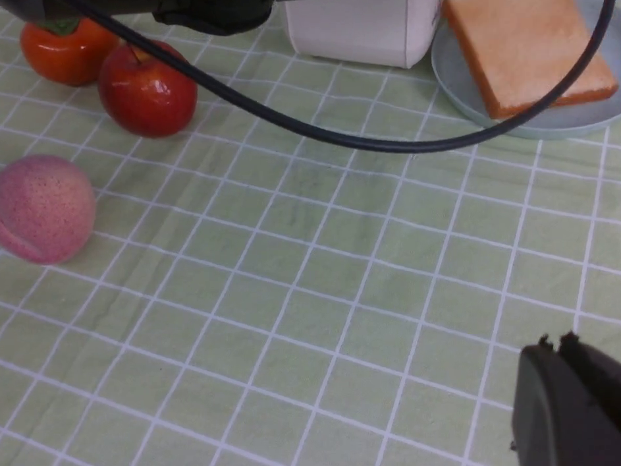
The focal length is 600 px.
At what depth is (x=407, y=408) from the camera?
0.38m

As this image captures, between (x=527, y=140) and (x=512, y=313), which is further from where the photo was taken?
(x=527, y=140)

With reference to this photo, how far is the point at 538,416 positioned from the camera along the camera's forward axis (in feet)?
0.28

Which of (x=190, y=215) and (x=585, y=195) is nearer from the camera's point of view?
(x=585, y=195)

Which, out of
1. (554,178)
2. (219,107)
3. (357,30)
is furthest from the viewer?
(219,107)

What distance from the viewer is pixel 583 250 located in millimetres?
427

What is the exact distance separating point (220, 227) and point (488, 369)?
0.757 feet

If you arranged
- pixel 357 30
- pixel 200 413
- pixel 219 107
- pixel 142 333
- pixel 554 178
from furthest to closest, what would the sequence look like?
pixel 219 107, pixel 357 30, pixel 554 178, pixel 142 333, pixel 200 413

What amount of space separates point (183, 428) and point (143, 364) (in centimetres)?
5.8

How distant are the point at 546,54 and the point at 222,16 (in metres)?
0.33

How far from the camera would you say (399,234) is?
455 millimetres

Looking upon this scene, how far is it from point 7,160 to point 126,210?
143mm

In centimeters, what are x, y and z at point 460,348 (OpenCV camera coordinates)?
(10.0, 7.7, 39.5)

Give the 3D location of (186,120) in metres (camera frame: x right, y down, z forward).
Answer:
(-0.109, -0.099, 0.533)

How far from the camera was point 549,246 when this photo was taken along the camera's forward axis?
1.420ft

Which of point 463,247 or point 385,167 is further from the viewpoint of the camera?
point 385,167

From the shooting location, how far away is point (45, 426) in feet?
1.32

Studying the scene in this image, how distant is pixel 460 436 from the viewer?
362mm

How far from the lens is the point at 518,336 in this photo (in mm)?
394

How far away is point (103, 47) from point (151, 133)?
12.0 cm

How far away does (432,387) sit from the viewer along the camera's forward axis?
0.38 meters

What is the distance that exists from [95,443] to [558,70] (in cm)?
44.9

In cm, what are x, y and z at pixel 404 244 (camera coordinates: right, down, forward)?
(7.1, 0.8, 45.0)
